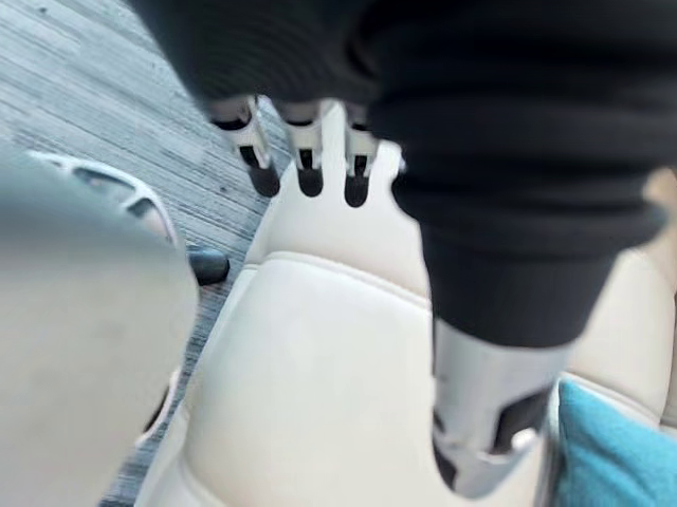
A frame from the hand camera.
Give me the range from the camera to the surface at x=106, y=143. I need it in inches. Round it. 20 in
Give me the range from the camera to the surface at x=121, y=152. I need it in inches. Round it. 20 in
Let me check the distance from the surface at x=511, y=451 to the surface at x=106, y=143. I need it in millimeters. 650 mm
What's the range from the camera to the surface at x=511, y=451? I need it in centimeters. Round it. 7 cm
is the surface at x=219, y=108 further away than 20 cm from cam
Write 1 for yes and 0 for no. 0
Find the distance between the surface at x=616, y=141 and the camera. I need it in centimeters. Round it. 4 cm
